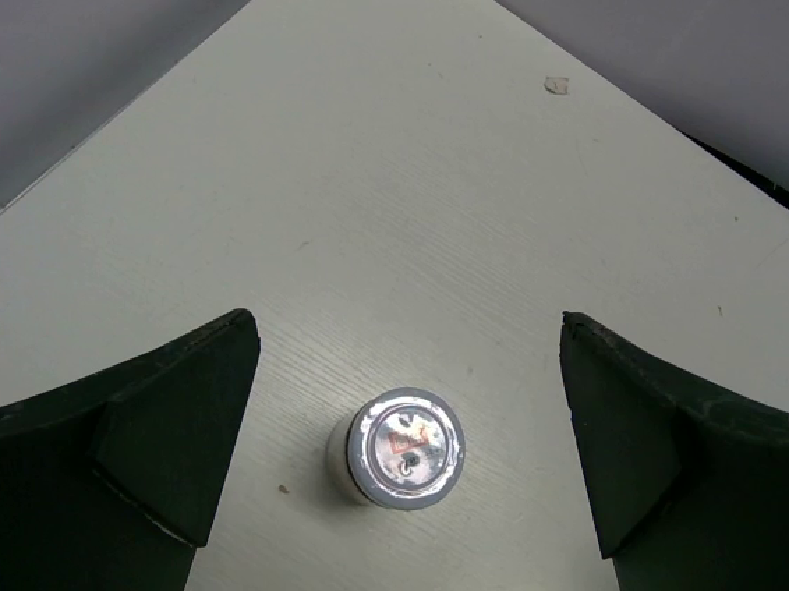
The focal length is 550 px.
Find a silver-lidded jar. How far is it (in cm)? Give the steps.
Location: (397, 450)
Edge pixels: (395, 389), (395, 508)
Size in the image = 508 - 389 = 119 px
True size ≈ 5.8 cm
Distance = focal length · true size / size in the image = 550 · 5.8 / 119 = 26.8 cm
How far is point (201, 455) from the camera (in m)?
0.11
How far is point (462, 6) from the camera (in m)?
0.55
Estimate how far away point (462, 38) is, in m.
0.53
